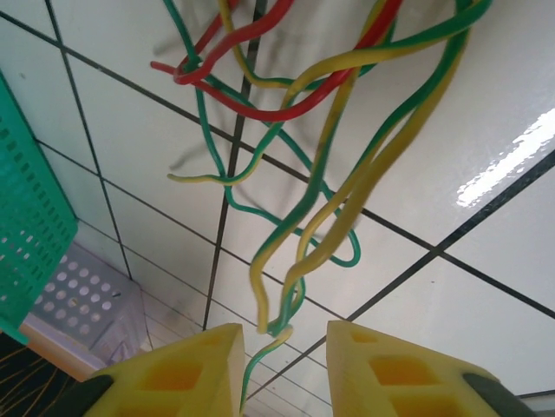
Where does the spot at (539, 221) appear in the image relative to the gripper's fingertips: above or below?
Above

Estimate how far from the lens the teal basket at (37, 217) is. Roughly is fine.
27 centimetres

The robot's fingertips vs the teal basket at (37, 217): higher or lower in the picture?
Lower

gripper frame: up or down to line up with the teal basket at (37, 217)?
Down

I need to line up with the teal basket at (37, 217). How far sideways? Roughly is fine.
Left: 19 centimetres

